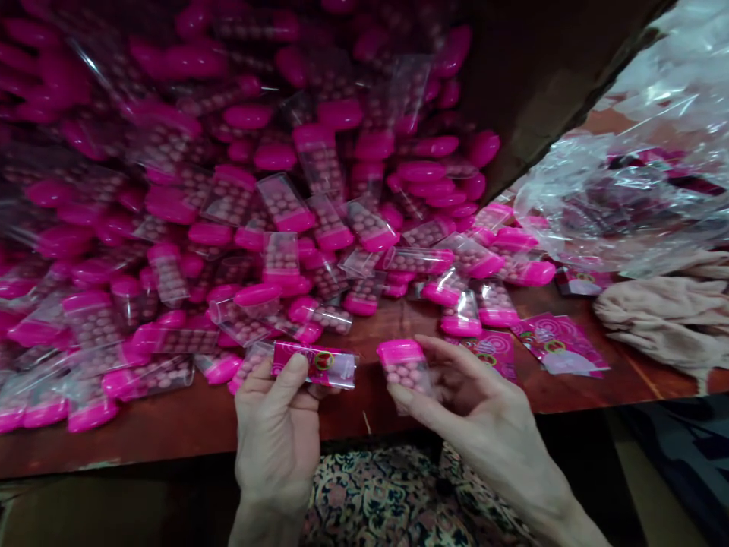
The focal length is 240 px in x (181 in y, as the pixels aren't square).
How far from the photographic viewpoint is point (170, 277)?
7.42 inches

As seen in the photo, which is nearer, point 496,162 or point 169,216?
point 169,216

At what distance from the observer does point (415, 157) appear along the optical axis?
0.714 feet

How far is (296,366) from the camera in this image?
0.575ft

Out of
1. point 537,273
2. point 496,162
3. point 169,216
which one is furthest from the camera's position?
point 537,273

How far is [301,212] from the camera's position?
0.703 feet

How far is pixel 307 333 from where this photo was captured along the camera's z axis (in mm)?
245

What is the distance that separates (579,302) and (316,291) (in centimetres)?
30.2

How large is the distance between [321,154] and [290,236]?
0.325 feet

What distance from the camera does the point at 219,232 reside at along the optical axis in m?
0.203

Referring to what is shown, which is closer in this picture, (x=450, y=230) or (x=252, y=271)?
(x=252, y=271)

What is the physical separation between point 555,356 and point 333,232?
0.908ft

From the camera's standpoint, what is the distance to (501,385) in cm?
17.9

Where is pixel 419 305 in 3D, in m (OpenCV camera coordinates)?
(0.062, 0.049, 0.295)

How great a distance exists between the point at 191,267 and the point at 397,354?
0.711 feet

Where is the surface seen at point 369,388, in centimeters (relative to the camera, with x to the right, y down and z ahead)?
(0.3, 15.3, 24.6)

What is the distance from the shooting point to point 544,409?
0.830 ft

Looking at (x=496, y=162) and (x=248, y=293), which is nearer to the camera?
(x=248, y=293)

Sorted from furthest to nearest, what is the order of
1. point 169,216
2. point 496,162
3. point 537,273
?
point 537,273, point 496,162, point 169,216

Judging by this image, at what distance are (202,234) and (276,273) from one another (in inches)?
3.30

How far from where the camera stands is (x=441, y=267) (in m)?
0.274

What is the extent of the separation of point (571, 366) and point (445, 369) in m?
0.141

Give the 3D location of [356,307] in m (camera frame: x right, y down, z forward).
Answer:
(-0.011, 0.051, 0.277)
